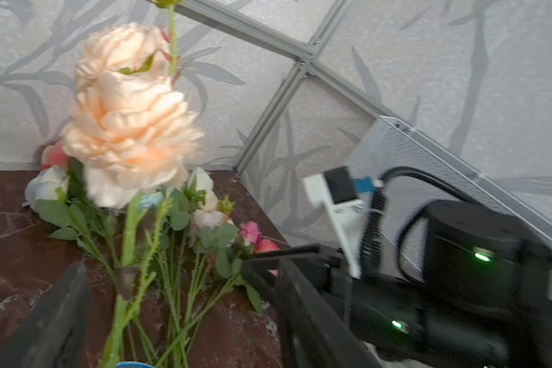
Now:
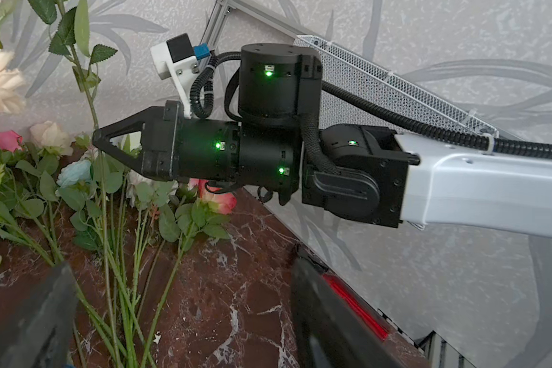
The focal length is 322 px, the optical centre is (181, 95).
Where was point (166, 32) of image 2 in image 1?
[242, 86]
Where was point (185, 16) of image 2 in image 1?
[263, 73]
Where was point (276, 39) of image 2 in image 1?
[353, 113]
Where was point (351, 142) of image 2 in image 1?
moved
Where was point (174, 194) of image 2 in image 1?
[230, 246]
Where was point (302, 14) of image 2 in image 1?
[384, 94]
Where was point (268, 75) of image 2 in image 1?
moved
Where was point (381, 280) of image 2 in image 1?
out of view
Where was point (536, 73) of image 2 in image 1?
out of view
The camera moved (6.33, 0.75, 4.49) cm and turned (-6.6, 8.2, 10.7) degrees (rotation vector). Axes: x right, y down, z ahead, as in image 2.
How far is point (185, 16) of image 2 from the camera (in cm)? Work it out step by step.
Match in image 1: (263, 73)
Lens distortion: small
With the camera's turn undone = (263, 73) rotated by (6.6, -8.2, -10.7) degrees = (208, 26)
Shift in x = 208 − 185 = 23 px
Pixels from centre = 208 − 181 = 27 px
Depth = (focal length × move right − pixels from centre × move ahead) ÷ shift = (322 × 6.33 − 27 × 4.49) ÷ 23 = (2038.26 − 121.23) ÷ 23 = 1917.03 ÷ 23 = 83.3 cm
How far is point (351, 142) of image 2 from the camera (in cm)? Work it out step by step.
Match in image 1: it moved, so can't triangulate
Depth ≈ 28.4 cm
